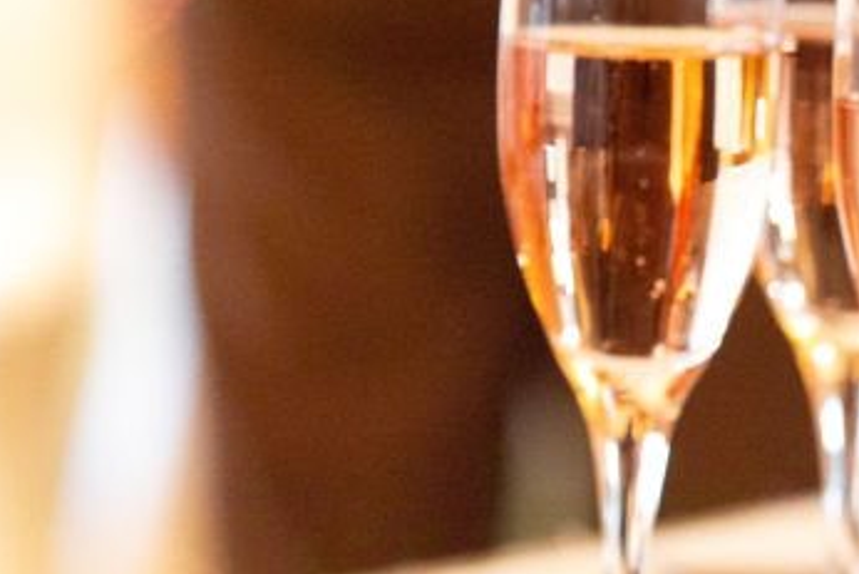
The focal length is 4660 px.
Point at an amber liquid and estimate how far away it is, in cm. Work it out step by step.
Position in the image: (634, 190)
Edge pixels: (634, 393), (639, 31)
Span in pixels = sqrt((639 - 634)^2 + (393 - 31)^2) = 362 px
True span ≈ 6.8 cm
Distance from the camera = focal length * true span / span in pixels = 4660 * 6.8 / 362 = 87.5 cm
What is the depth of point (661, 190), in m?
0.866
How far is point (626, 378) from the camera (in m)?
0.884
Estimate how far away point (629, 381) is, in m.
0.884
